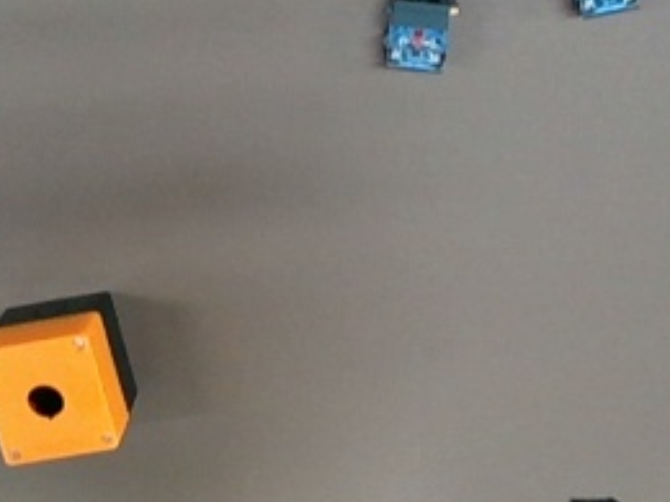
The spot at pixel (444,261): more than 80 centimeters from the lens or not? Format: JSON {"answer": false}
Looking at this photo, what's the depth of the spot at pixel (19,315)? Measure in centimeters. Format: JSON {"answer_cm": 64.1}
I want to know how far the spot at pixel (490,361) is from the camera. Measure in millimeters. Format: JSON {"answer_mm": 659}
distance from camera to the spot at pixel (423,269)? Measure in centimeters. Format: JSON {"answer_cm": 63.6}
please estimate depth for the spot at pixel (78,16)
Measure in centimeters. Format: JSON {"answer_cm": 57.9}
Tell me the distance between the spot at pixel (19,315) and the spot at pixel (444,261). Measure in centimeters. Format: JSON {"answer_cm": 27.2}
